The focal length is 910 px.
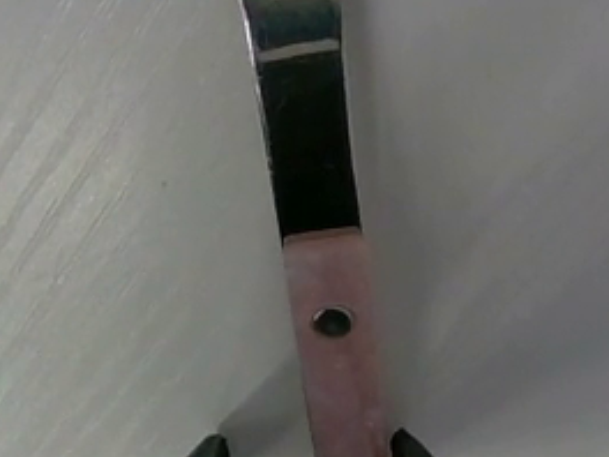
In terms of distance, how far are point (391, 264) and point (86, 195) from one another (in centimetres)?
4.3

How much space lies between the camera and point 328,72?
112mm

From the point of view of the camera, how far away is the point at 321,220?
119 millimetres

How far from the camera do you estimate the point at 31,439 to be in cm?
14.1

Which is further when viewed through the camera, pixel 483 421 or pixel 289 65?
pixel 483 421

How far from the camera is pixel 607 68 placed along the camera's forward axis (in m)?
0.116

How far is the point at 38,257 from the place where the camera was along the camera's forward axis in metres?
0.126

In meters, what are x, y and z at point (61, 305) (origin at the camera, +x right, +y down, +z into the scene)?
(-0.035, 0.011, 0.130)

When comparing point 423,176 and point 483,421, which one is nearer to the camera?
point 423,176

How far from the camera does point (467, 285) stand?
5.15 inches

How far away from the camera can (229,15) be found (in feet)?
0.364

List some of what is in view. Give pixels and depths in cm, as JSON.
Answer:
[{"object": "fork", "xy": [303, 132], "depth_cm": 11.5}]

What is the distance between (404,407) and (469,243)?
3.1 cm

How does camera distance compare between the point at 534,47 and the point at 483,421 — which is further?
the point at 483,421

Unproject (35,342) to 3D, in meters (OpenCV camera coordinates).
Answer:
(-0.040, 0.017, 0.133)

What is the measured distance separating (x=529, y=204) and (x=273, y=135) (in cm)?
3.7

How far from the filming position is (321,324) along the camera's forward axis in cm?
12.7

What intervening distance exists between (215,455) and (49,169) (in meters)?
0.049
